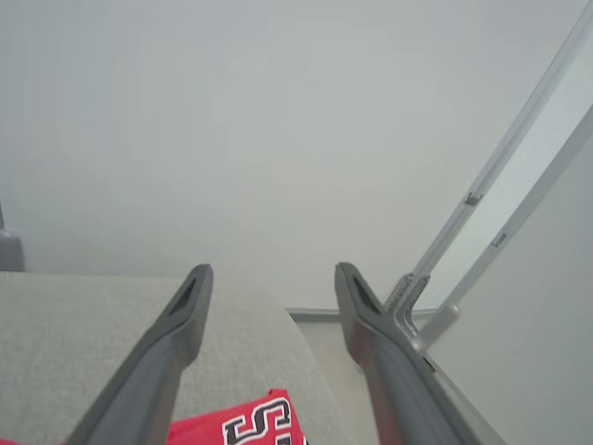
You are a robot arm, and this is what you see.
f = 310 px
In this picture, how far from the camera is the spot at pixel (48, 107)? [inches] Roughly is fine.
16 in.

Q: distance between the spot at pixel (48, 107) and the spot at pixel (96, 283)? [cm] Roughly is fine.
30 cm.

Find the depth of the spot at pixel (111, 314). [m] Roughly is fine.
0.30 m.

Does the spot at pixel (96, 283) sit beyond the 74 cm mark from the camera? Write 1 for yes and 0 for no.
0

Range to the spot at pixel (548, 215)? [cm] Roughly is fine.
62 cm.

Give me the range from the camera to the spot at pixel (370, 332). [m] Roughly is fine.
0.08 m.

